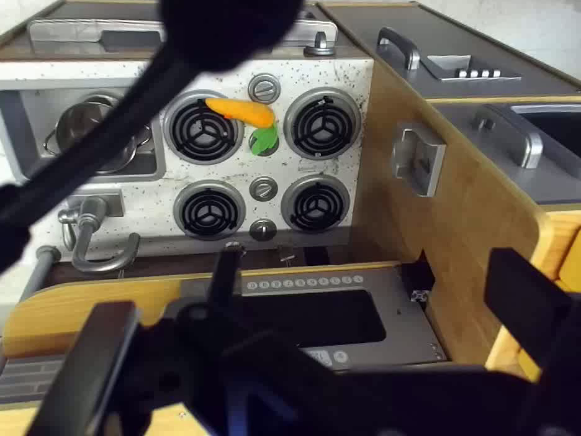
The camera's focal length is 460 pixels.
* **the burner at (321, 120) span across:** 4.8 inches
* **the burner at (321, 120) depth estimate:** 29.7 inches
